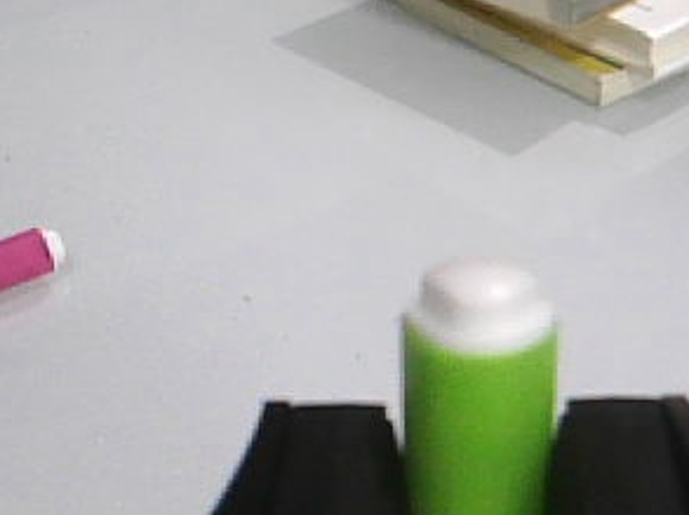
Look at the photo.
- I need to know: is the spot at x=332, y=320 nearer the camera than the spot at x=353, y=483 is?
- No
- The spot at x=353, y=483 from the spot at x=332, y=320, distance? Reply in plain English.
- Best guess: 272 millimeters.
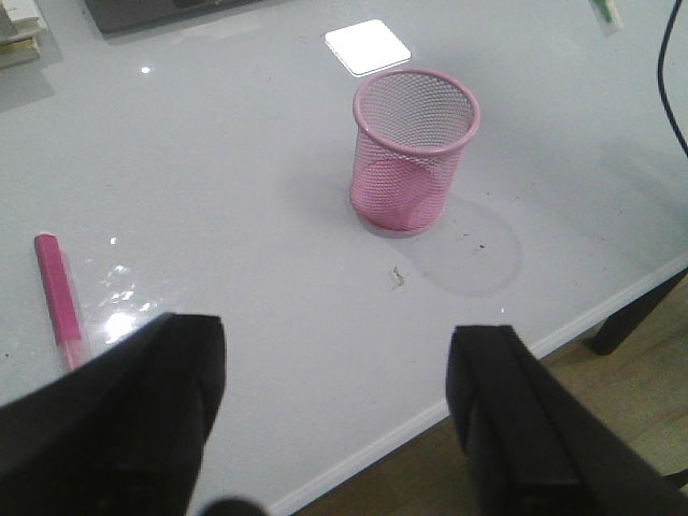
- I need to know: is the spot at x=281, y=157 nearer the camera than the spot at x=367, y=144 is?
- No
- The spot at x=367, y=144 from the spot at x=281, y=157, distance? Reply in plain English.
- Best guess: 127 millimeters.
